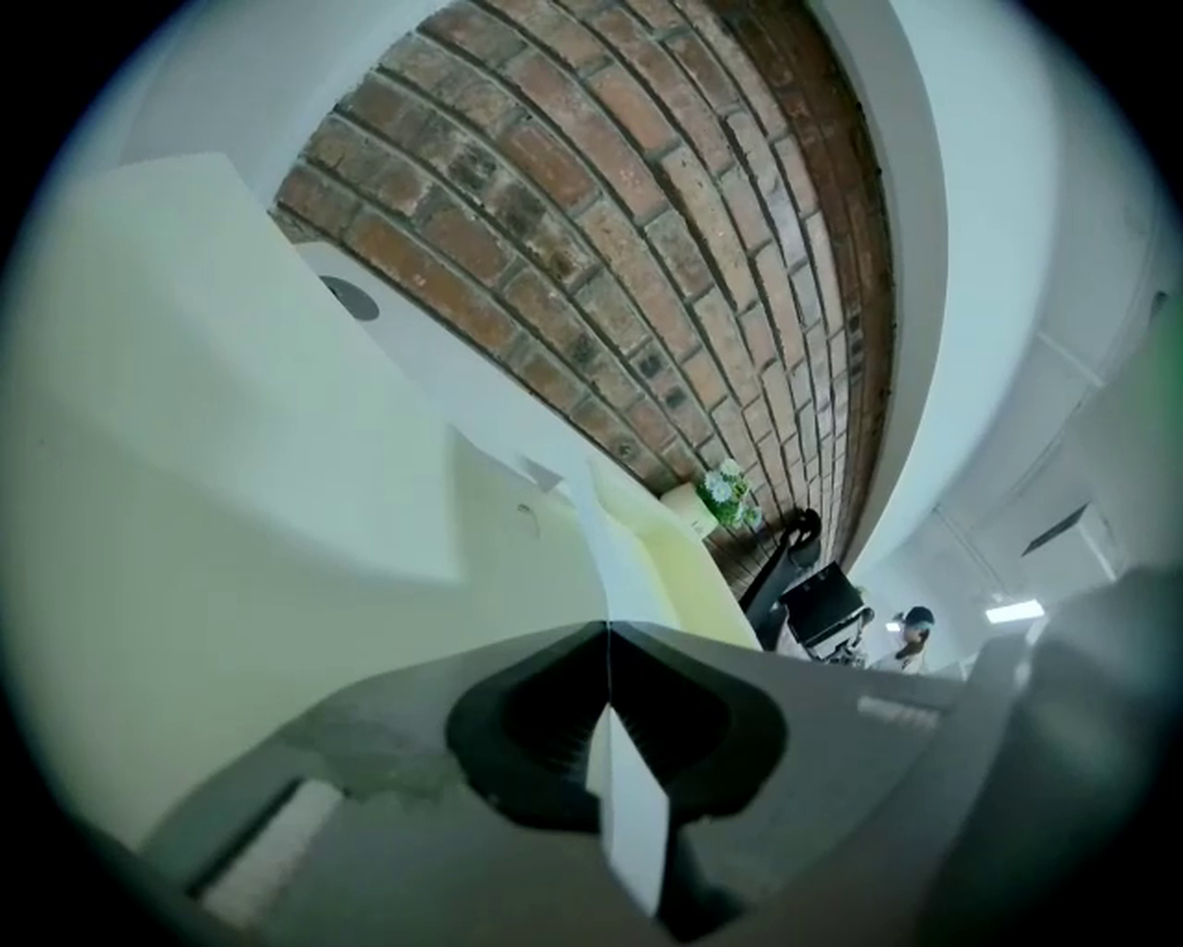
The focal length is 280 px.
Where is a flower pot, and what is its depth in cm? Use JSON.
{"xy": [684, 502], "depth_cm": 52.2}
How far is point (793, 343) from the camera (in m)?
0.405
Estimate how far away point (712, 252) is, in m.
0.286
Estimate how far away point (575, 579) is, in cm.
19.6
